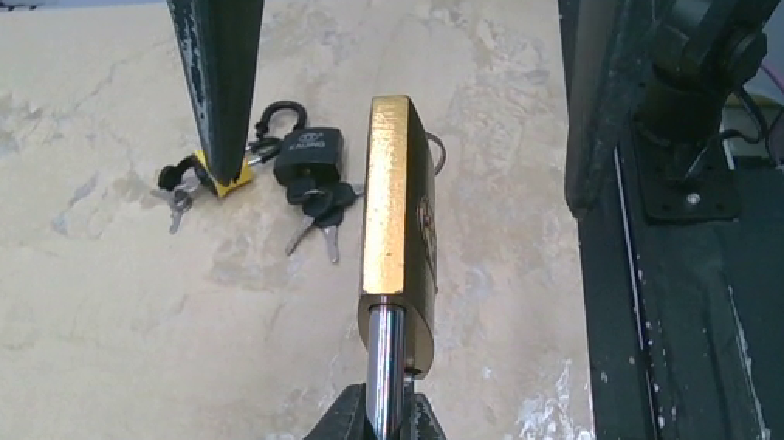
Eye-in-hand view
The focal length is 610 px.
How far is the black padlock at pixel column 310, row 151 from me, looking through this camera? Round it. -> 51 cm
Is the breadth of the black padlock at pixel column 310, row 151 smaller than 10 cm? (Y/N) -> Y
